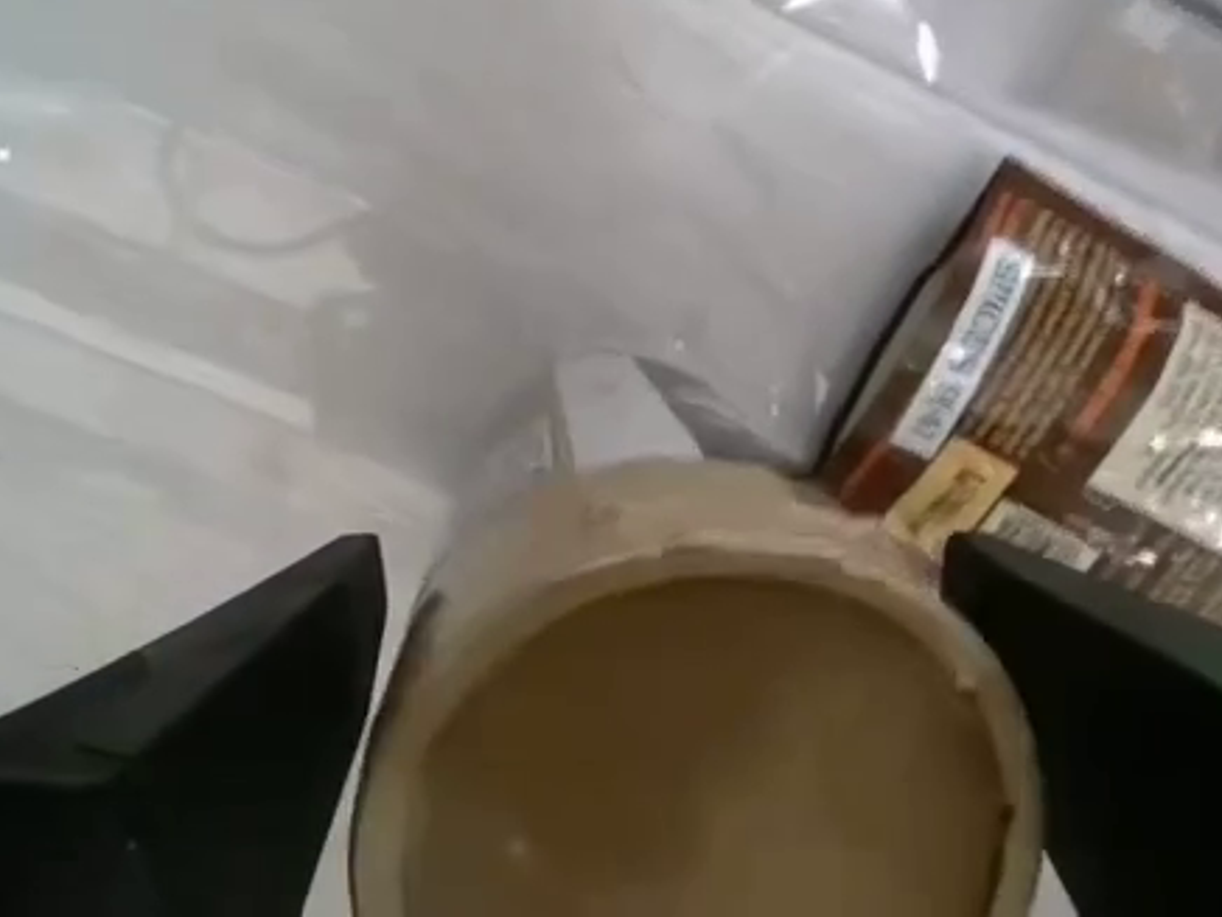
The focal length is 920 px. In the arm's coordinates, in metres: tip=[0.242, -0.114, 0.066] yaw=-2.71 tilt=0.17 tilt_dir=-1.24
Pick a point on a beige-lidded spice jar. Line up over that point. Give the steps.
Beige-lidded spice jar: at (699, 724)
Going straight down, the gripper lands at: (668, 571)
Offset right in the image: about 0.003 m
Offset up in the image: about -0.013 m
Image right, in the arm's axes = (cos(yaw), sin(yaw)) = (cos(-2.71), sin(-2.71)) = (-0.908, -0.418)
Image up, in the arm's axes = (-sin(yaw), cos(yaw)) = (0.418, -0.908)
Move = offset right * image right + offset up * image up = 0.003 * (-0.908, -0.418) + (-0.013) * (0.418, -0.908) = (-0.008, 0.011) m
Goal = tip + move = (0.242, -0.114) + (-0.008, 0.011) = (0.234, -0.103) m
Length of the move = sqrt((-0.008)^2 + 0.011^2) = 0.014 m
Lined up already (within 0.02 m)? 0.014 < 0.02, so yes
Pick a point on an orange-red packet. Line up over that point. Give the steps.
Orange-red packet: at (1133, 441)
Going straight down, the gripper lands at: (668, 571)
Offset right in the image: about 0.102 m
Offset up in the image: about 0.001 m
Image right, in the arm's axes = (cos(yaw), sin(yaw)) = (cos(-2.71), sin(-2.71)) = (-0.908, -0.418)
Image up, in the arm's axes = (-sin(yaw), cos(yaw)) = (0.418, -0.908)
Move = offset right * image right + offset up * image up = 0.102 * (-0.908, -0.418) + 0.001 * (0.418, -0.908) = (-0.092, -0.044) m
Goal = tip + move = (0.242, -0.114) + (-0.092, -0.044) = (0.150, -0.158) m
Length of the move = sqrt((-0.092)^2 + (-0.044)^2) = 0.102 m
Lined up already (within 0.02 m)? 0.102 >= 0.02, so no
